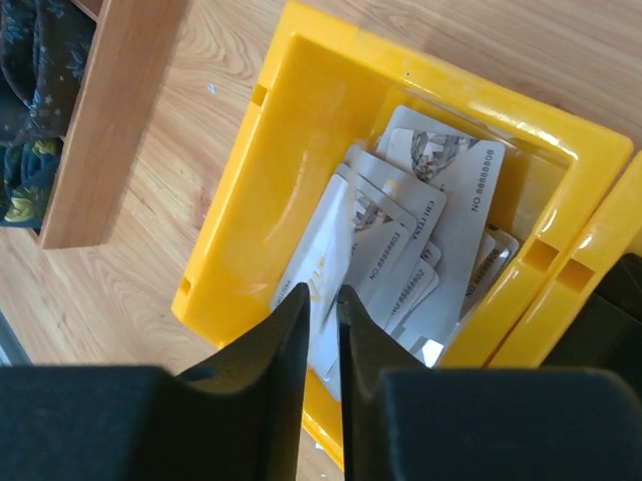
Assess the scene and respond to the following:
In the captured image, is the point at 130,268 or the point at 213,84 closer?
the point at 213,84

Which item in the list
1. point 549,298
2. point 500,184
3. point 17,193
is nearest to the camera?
point 549,298

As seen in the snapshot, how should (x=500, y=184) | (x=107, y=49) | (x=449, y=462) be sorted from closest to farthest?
(x=449, y=462) → (x=500, y=184) → (x=107, y=49)

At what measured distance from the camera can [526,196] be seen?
173 millimetres

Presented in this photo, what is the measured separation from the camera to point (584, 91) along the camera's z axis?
165 mm

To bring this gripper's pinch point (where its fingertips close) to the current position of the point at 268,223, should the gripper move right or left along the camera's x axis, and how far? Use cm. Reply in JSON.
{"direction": "left", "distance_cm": 2.5}

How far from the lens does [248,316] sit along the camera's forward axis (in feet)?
0.757

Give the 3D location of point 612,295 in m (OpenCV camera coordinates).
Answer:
(0.109, 0.020, 0.155)

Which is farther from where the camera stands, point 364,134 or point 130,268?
point 130,268

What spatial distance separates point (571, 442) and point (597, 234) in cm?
8.8

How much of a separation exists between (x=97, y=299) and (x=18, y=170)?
11.9 cm

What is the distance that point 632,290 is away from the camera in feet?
0.496

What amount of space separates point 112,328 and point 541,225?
0.358m

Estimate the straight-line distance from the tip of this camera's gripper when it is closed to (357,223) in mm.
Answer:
57

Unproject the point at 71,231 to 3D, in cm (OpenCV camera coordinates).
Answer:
(-19.1, -0.7, 34.0)

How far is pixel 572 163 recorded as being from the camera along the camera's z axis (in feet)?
0.341

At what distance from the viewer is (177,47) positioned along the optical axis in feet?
0.993

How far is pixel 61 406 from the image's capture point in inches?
1.29

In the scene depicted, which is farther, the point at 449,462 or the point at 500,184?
the point at 500,184

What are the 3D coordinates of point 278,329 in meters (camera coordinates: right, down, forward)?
(-0.010, 0.021, 0.101)

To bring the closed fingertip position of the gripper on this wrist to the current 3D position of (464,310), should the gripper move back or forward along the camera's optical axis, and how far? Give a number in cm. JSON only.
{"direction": "forward", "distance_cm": 2.6}

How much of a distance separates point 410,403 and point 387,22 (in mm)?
219

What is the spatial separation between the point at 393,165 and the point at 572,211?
97 mm

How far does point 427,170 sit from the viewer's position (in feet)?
0.599

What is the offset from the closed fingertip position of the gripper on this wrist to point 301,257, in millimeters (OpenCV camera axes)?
(-11, -10, 72)

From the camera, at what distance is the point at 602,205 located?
0.328ft

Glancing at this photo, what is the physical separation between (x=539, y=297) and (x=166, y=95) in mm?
288
